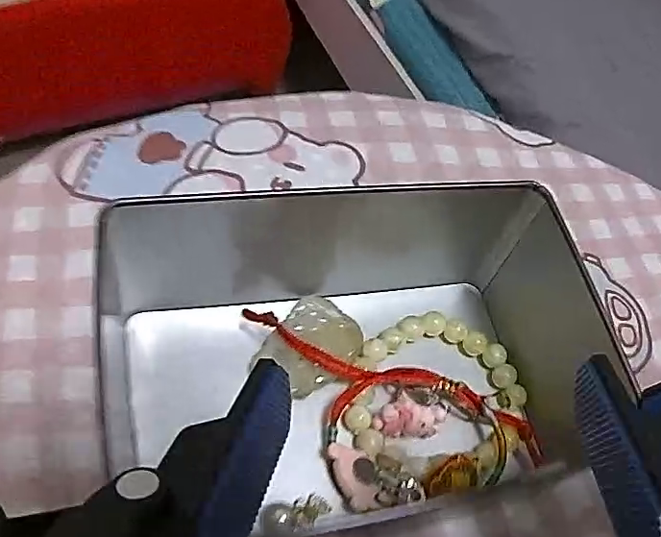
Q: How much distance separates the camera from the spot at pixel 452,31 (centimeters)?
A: roughly 79.0 centimeters
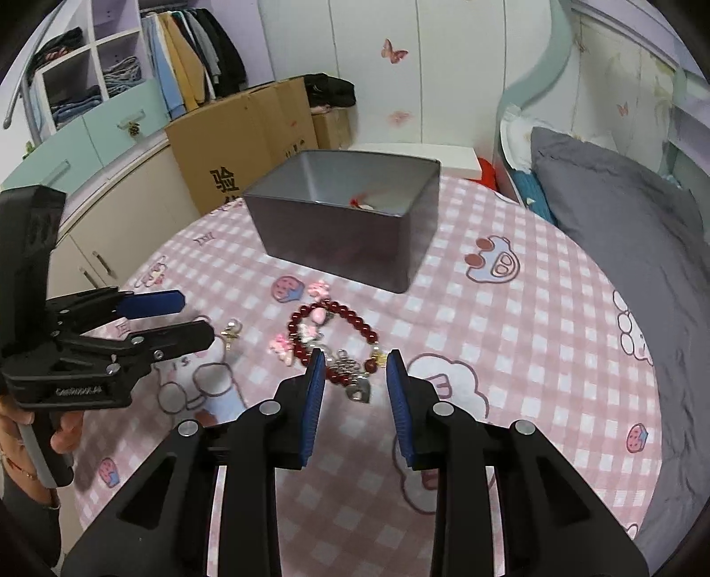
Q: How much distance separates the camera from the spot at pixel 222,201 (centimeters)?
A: roughly 89.9 centimeters
